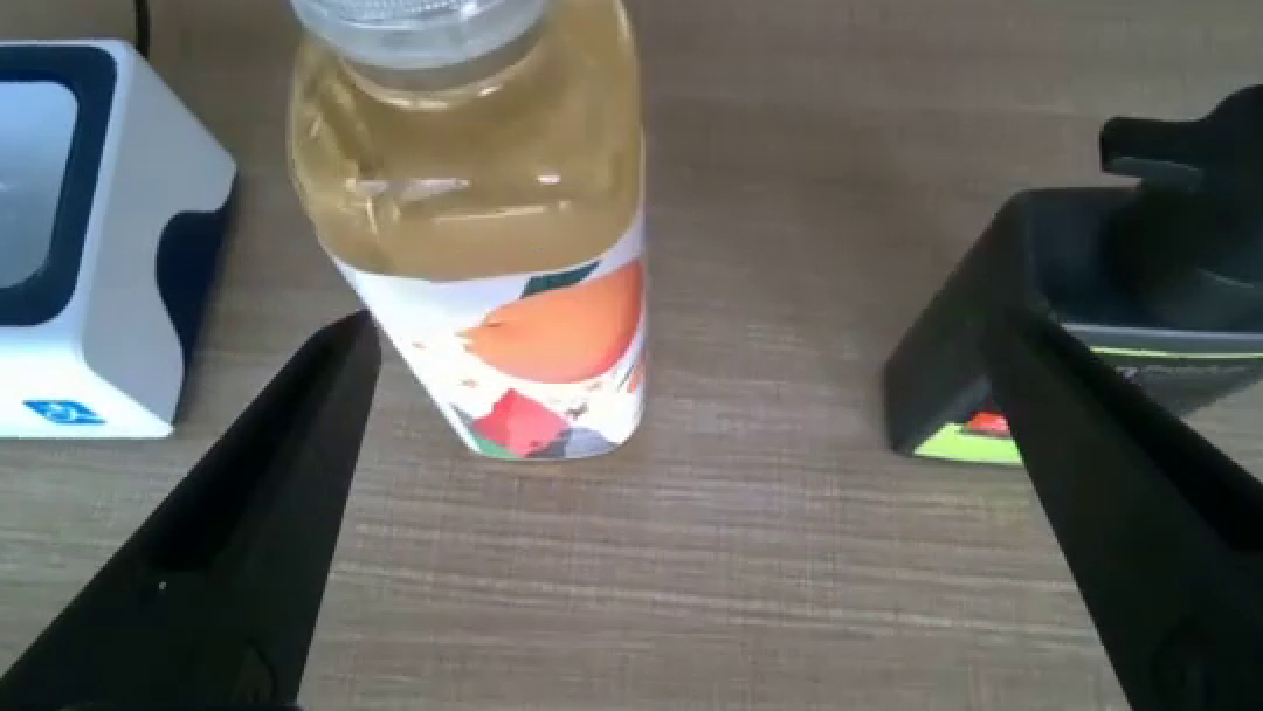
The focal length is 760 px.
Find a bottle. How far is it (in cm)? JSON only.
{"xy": [464, 97], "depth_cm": 11.7}
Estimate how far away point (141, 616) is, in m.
0.07
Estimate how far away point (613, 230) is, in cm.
13.4
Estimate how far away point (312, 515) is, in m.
0.09
